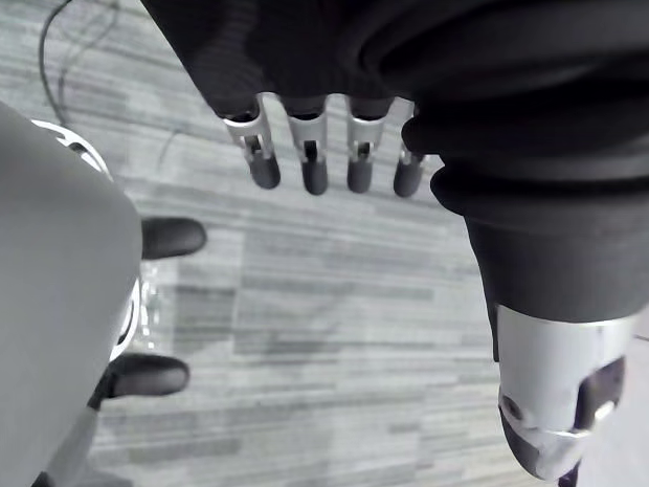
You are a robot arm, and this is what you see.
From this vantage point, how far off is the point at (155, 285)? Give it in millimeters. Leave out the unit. 570
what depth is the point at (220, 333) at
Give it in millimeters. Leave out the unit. 612
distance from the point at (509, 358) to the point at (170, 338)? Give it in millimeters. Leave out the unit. 615
